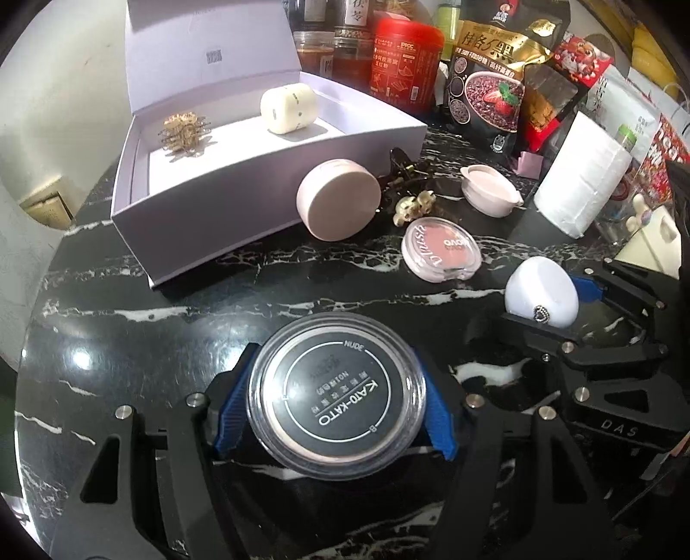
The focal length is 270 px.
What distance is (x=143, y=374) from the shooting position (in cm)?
10.8

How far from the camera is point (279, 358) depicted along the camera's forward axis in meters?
0.091

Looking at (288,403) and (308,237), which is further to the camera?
(308,237)

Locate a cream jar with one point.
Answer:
[288, 108]

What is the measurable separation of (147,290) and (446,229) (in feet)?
0.679

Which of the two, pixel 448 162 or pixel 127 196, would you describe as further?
pixel 448 162

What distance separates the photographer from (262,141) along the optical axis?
0.243 metres

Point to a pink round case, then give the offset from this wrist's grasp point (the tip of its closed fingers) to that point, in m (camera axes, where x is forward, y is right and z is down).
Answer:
(339, 205), offset (0.017, 0.002, -0.075)

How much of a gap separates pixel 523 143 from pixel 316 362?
36.8cm

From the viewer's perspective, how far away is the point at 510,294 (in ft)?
0.424

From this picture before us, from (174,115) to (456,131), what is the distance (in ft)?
1.225

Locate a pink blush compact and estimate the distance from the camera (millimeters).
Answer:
(440, 250), 162 millimeters

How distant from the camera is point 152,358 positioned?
11.4 cm

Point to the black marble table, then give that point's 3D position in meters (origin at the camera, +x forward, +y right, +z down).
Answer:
(173, 310), at (0.133, -0.095, 0.020)

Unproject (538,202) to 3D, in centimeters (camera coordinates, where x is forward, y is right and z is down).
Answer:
(23.2, 23.3, -8.5)

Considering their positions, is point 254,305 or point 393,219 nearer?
point 254,305

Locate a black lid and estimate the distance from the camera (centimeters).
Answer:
(337,394), 8.5 centimeters

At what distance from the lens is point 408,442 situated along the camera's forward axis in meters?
0.075

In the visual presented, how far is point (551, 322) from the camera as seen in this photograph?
0.106m

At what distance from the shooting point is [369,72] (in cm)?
31.9

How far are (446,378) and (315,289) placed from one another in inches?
3.47

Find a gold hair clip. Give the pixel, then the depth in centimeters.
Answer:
(186, 132), 21.2 centimeters

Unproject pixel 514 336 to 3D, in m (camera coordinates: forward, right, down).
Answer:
(0.119, 0.097, 0.033)
